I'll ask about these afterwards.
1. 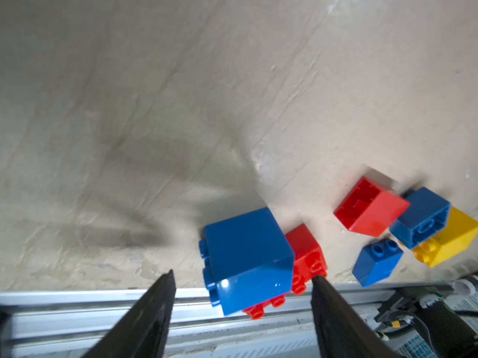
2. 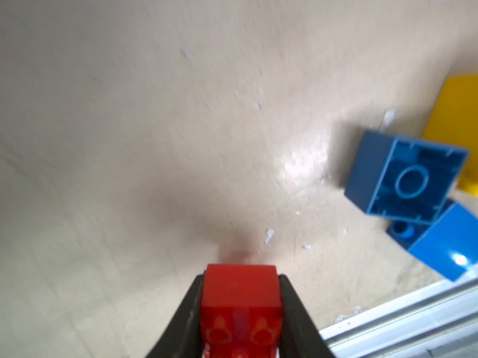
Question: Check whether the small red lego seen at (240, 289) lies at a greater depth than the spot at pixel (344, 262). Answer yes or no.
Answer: no

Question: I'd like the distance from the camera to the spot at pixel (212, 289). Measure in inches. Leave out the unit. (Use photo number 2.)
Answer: 3.2

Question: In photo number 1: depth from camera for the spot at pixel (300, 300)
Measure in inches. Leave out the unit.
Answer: 8.2

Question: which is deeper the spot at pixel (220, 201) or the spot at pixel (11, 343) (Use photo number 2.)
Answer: spot at pixel (11, 343)

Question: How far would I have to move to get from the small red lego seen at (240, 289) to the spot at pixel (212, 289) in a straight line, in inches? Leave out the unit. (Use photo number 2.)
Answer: 0.4

